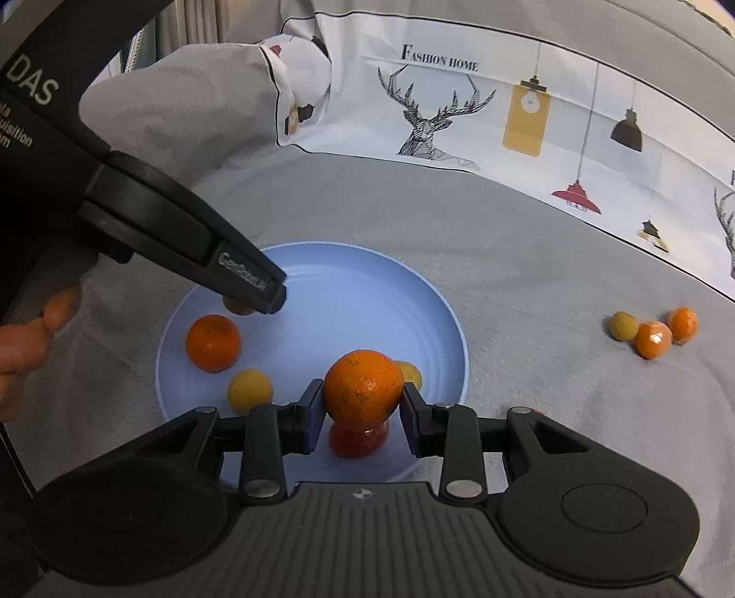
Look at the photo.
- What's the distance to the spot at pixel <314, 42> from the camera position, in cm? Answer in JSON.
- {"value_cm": 46.9}
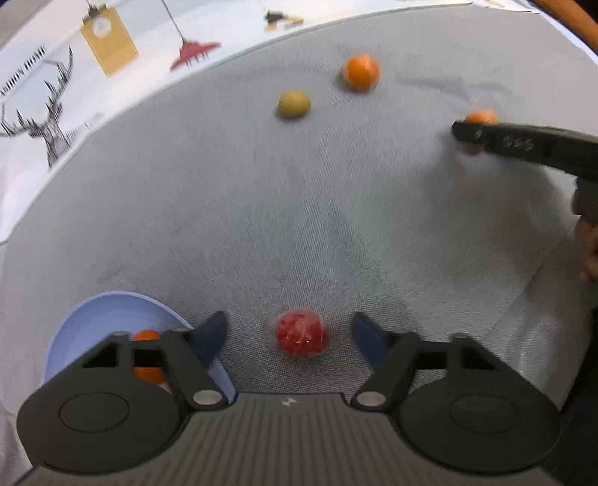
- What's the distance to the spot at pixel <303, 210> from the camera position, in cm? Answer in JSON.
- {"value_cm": 19.9}
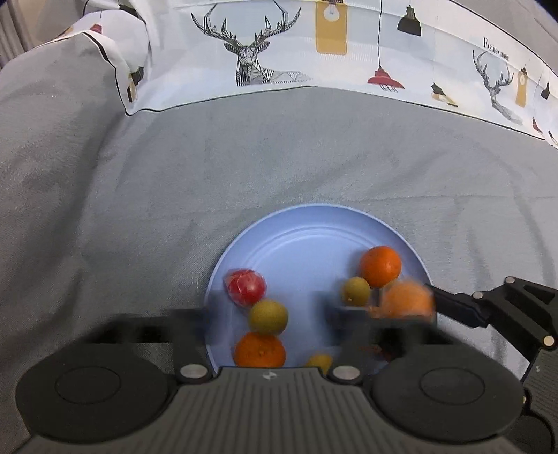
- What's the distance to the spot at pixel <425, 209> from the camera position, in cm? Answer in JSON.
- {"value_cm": 27.1}
